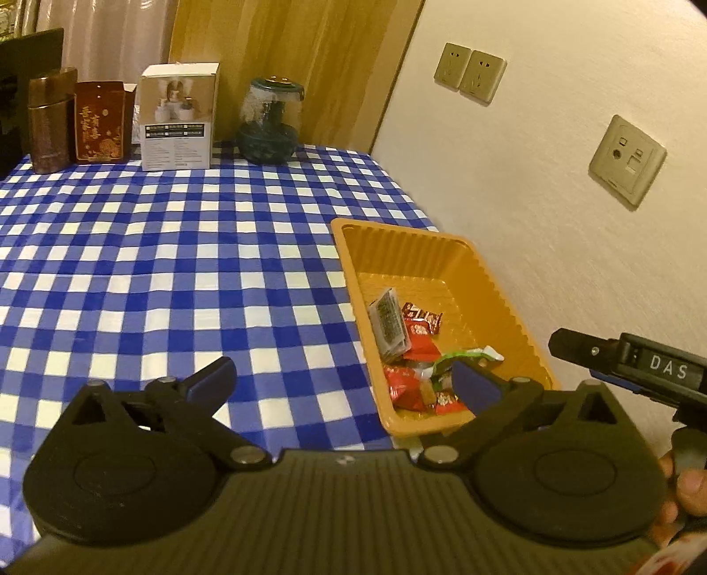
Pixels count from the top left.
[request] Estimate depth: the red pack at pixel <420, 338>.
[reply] About 33.6 centimeters.
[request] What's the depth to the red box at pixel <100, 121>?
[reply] Approximately 42.1 centimeters.
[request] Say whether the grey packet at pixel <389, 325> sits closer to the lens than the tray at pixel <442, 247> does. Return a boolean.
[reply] true
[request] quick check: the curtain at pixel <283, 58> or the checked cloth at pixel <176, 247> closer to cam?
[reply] The checked cloth is nearer.
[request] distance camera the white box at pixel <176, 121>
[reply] Depth: 46.0 centimeters.
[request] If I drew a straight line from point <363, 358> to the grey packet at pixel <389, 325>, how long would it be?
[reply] About 4.5 centimeters apart.
